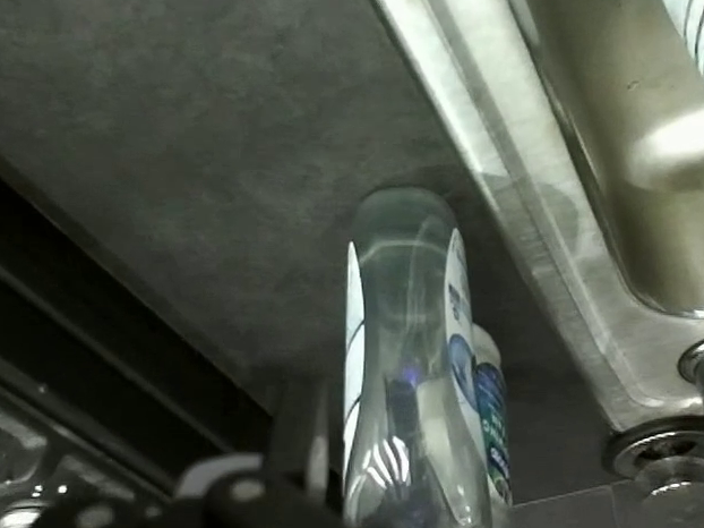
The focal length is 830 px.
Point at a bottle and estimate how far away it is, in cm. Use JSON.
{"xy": [414, 482], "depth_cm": 29.1}
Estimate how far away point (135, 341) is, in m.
0.40
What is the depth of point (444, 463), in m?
0.30
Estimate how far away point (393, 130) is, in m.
0.34
